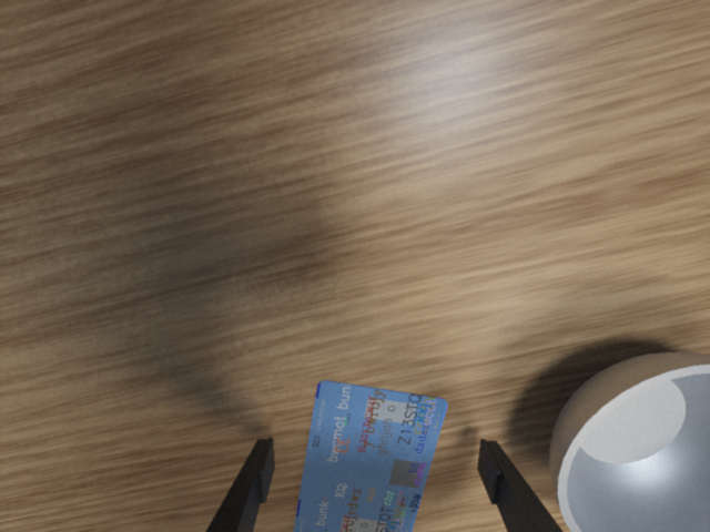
camera-to-card near [367, 459] distance (cm):
16.3
camera-to-point at [493, 261] distance (cm):
13.8
the bowl near [637, 448] z-depth (cm):
15.7
the point at [82, 294] depth (cm):
14.3
Distance (the point at [189, 119], the point at [493, 261]) (cm):
11.6
distance camera to the point at [189, 119] (cm):
12.5
